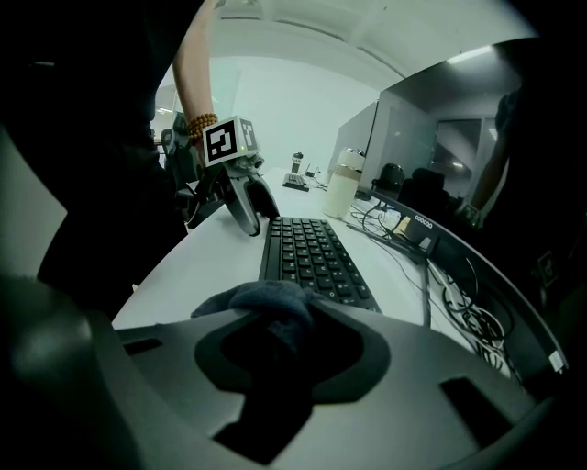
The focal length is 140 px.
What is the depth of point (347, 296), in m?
0.131
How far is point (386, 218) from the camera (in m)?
0.558
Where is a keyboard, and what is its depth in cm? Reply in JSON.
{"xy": [294, 182], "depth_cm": 71.5}
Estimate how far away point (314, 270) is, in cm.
16.0
